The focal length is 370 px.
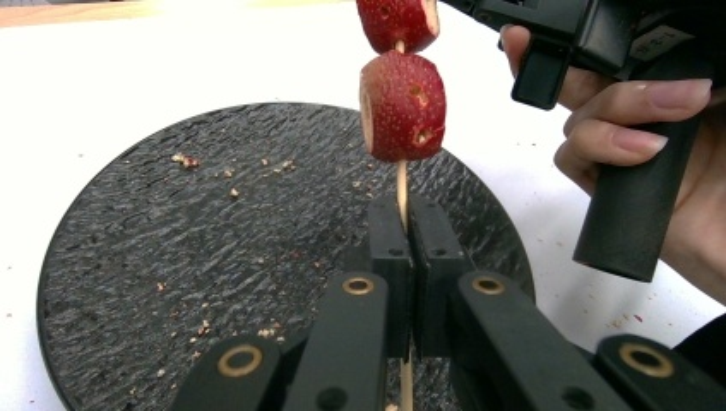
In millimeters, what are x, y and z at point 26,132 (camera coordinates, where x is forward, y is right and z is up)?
(212, -193, 42)

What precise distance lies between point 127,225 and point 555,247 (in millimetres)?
230

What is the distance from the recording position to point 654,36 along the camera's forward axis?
13.0 cm

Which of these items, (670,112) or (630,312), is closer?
(670,112)

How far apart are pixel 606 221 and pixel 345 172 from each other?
137 millimetres

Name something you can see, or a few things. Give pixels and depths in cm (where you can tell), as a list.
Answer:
- plate (173, 257): 16.0 cm
- bare stick (403, 182)

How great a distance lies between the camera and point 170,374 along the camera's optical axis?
126 millimetres

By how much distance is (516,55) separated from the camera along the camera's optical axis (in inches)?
6.40

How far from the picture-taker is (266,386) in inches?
2.04

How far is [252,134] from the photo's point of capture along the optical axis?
221mm

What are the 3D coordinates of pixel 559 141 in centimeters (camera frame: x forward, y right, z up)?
(31.5, 16.7, 5.5)

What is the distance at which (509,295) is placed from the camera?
0.220ft

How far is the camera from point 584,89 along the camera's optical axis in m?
0.150

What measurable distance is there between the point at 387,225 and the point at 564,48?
4.67 inches

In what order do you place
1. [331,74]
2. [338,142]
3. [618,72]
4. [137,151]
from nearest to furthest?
[618,72] → [137,151] → [338,142] → [331,74]

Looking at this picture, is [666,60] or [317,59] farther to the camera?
[317,59]

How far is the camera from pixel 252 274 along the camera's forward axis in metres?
0.165

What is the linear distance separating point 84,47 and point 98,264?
0.754ft
